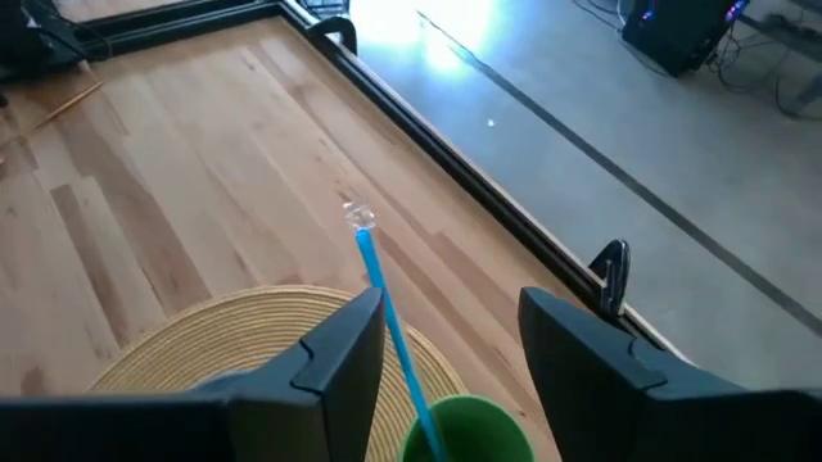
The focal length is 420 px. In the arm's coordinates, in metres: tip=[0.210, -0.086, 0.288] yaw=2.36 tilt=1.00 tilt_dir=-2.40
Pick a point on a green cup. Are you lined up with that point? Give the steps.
Green cup: pixel (483, 436)
Spot straight below the gripper: (413, 437)
Error right in the image ≈ 0.053 m
Error up in the image ≈ 0.008 m
Image right, in the arm's axes = (cos(yaw), sin(yaw)) = (cos(2.36), sin(2.36)) = (-0.710, 0.704)
Image up, in the arm's axes = (-sin(yaw), cos(yaw)) = (-0.704, -0.710)
Move = error right × image right + error up × image up = 0.053 × (-0.710, 0.704) + 0.008 × (-0.704, -0.710) = (-0.043, 0.032) m
Goal = tip + move = (0.210, -0.086) + (-0.043, 0.032) = (0.167, -0.054) m
Length of the move = √((-0.043)² + 0.032²) = 0.054 m
Lined up (within 0.02 m)? 0.054 ≥ 0.02, so no
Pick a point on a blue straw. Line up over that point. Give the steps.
Blue straw: pixel (369, 244)
Spot straight below the gripper: (413, 437)
Error right in the image ≈ -0.029 m
Error up in the image ≈ 0.059 m
Image right, in the arm's axes = (cos(yaw), sin(yaw)) = (cos(2.36), sin(2.36)) = (-0.710, 0.704)
Image up, in the arm's axes = (-sin(yaw), cos(yaw)) = (-0.704, -0.710)
Move = error right × image right + error up × image up = -0.029 × (-0.710, 0.704) + 0.059 × (-0.704, -0.710) = (-0.021, -0.062) m
Goal = tip + move = (0.210, -0.086) + (-0.021, -0.062) = (0.189, -0.148) m
Length of the move = √((-0.021)² + (-0.062)²) = 0.065 m
Lined up to begin with (within 0.02 m)? 0.065 ≥ 0.02, so no
